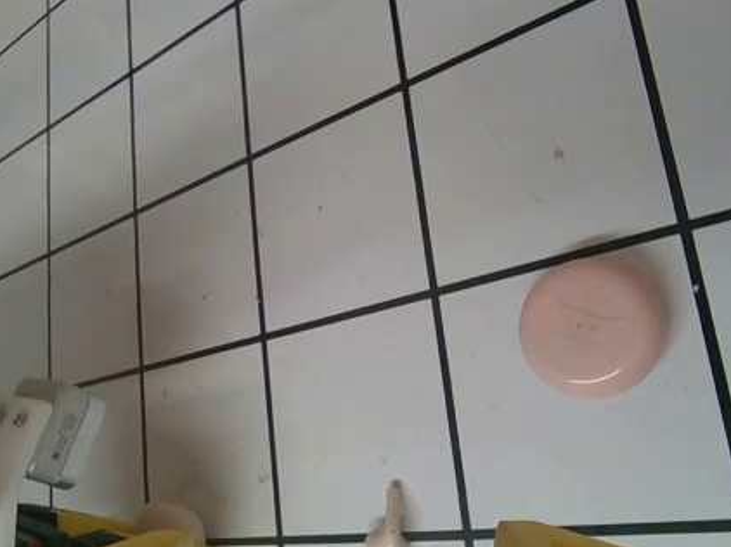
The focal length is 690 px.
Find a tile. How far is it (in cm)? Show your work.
Position in the image: (359, 407)
Opposite edges: (345, 322), (372, 520)
Span in pixels = √((372 - 345)² + (520 - 322)²) = 200 px
Physical span ≈ 8.9 cm
Depth = focal length · physical span / span in pixels = 690 · 8.9 / 200 = 30.7 cm
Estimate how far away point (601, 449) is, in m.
0.244
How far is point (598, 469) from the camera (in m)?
0.244
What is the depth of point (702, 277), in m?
0.231
